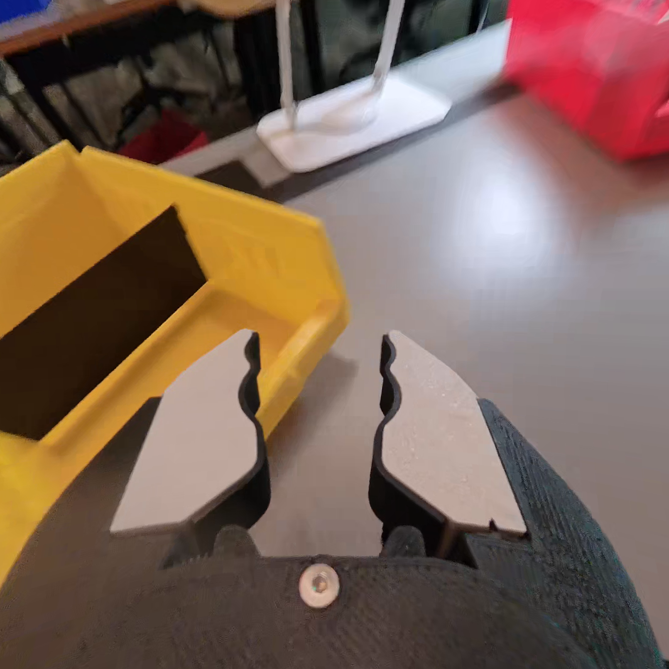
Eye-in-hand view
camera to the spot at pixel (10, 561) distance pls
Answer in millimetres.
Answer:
Roughly 126 millimetres.
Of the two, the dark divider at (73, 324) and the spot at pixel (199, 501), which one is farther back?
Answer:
The dark divider at (73, 324).
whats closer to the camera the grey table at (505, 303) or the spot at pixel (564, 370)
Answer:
The spot at pixel (564, 370).
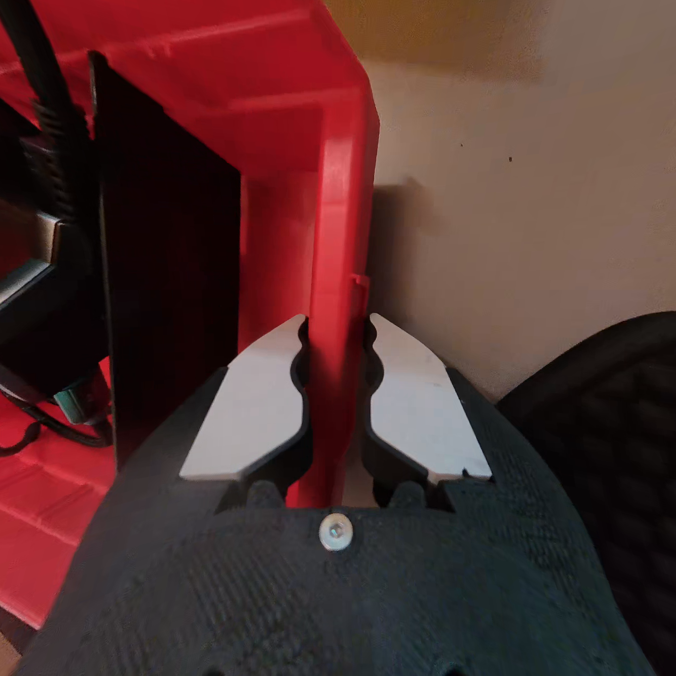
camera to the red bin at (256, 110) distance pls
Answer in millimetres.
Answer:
Roughly 103 millimetres.
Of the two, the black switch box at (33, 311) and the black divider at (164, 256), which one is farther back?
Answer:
The black divider.
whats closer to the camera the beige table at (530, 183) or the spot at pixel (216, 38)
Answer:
The spot at pixel (216, 38).
